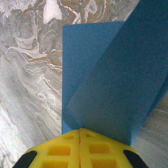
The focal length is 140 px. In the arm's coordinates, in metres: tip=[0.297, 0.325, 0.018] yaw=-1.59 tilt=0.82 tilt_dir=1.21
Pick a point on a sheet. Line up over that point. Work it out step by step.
Sheet: pixel (113, 80)
Going straight down, the gripper lands at: (82, 134)
Offset right in the picture ≈ 0.023 m
Offset up in the picture ≈ 0.040 m
Picture right, in the arm's axes = (cos(yaw), sin(yaw)) = (cos(-1.59), sin(-1.59)) = (-0.019, -1.000)
Picture up, in the arm's axes = (-sin(yaw), cos(yaw)) = (1.000, -0.019)
Move = offset right * picture right + offset up * picture up = 0.023 * (-0.019, -1.000) + 0.040 * (1.000, -0.019) = (0.040, -0.024) m
New position = tip + move = (0.297, 0.325) + (0.040, -0.024) = (0.337, 0.301) m
Length of the move = sqrt(0.040^2 + (-0.024)^2) = 0.047 m
Lined up to begin with (within 0.02 m)? 0.047 >= 0.02, so no
